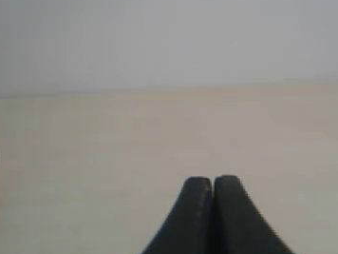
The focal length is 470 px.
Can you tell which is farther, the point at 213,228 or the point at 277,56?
the point at 277,56

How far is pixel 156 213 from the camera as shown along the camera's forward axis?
18.67 inches

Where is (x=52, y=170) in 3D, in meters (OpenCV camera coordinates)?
(-0.129, 0.048, 0.543)

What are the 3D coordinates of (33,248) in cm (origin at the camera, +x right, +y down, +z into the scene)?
(-12.2, 10.9, 45.1)

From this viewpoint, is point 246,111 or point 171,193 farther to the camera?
point 246,111

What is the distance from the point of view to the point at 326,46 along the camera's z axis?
63.3cm

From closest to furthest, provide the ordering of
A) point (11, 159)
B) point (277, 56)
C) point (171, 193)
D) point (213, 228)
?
point (213, 228)
point (171, 193)
point (11, 159)
point (277, 56)

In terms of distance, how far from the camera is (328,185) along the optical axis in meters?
0.488

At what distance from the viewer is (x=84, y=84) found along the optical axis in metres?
0.668

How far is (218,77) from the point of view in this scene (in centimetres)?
66.4

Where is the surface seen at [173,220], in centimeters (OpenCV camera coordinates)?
(0.1, 1.8, 9.5)

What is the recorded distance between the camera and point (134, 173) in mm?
528

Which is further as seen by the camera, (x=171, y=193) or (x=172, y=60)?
(x=172, y=60)

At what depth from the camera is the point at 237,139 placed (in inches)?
22.31

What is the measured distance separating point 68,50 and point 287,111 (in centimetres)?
30.2

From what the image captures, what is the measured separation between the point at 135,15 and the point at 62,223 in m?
0.275

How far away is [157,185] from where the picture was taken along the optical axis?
20.08 inches

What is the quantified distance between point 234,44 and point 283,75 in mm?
92

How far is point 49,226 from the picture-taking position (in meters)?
0.472

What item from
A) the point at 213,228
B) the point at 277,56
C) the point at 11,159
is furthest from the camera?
the point at 277,56

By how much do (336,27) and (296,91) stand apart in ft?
0.344

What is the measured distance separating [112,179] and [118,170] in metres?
0.015

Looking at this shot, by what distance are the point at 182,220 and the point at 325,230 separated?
1.252ft
